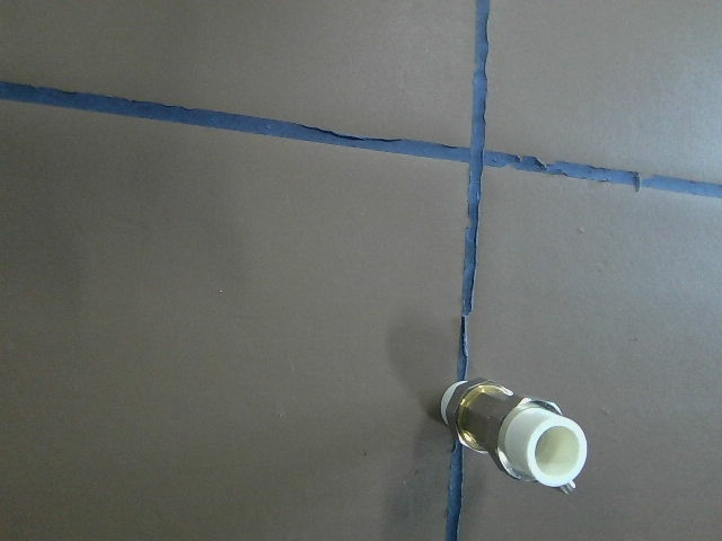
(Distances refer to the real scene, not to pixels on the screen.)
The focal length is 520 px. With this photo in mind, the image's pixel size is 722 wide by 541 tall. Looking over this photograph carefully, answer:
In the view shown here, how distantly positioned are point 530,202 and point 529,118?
5.8 cm

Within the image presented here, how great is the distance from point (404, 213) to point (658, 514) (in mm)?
281

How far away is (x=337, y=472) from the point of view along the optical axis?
31.9 cm

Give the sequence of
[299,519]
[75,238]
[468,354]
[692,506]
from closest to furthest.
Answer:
[75,238]
[299,519]
[468,354]
[692,506]

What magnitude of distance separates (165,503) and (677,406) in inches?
13.81

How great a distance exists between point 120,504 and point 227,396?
8.1 cm

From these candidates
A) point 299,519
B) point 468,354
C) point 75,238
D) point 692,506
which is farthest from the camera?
point 692,506

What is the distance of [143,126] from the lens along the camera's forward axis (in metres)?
0.302

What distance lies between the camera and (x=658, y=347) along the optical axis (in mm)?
377

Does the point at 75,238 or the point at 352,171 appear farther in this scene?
the point at 352,171

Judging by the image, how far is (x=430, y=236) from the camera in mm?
340

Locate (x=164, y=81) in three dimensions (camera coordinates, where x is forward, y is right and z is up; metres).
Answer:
(0.305, -0.115, 0.112)

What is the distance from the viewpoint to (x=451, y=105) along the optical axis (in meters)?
0.347

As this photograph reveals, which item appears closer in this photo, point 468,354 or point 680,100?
point 468,354

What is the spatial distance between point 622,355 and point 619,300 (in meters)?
0.039

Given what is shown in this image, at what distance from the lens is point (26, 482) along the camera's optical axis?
0.280 m

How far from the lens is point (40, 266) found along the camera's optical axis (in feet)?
0.939

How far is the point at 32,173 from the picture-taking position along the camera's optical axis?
0.287 m

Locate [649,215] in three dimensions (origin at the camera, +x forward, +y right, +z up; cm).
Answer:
(37.9, 20.8, 4.2)

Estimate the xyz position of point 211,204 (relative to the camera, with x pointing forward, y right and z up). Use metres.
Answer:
(0.309, -0.088, 0.041)

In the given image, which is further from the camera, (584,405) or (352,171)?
(584,405)

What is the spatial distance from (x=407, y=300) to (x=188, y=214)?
0.468ft

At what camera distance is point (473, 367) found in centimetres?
34.3
